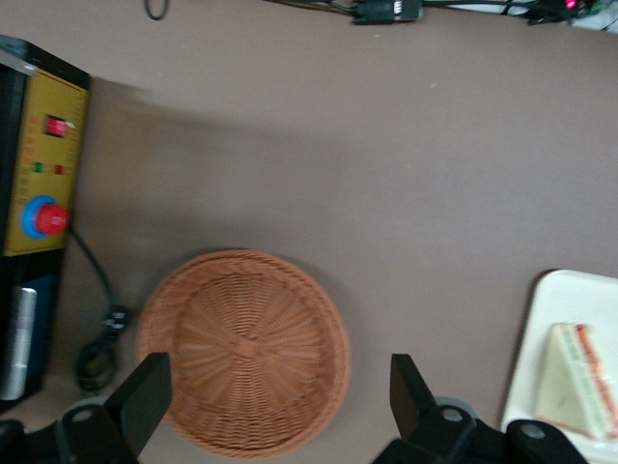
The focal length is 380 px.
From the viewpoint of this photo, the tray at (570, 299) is fifty-one centimetres away.
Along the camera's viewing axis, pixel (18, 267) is forty-seven centimetres out.
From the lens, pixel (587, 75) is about forty-nine centimetres away.
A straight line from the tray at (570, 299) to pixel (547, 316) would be four centimetres long.
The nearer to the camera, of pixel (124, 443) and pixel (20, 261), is pixel (124, 443).
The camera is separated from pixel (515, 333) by fifty-three centimetres.
